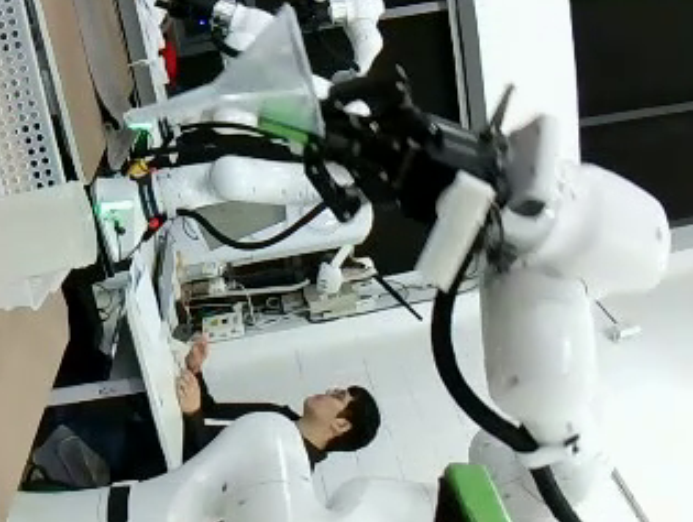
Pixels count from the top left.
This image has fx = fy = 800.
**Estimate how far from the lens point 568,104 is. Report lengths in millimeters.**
4497 millimeters

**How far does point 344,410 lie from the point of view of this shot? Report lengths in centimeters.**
266.5 centimeters

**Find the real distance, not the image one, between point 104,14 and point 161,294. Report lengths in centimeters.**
91.3 centimeters

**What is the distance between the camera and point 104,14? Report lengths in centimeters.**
237.1 centimeters

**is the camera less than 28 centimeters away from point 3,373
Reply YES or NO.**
NO

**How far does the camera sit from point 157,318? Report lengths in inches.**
87.4 inches

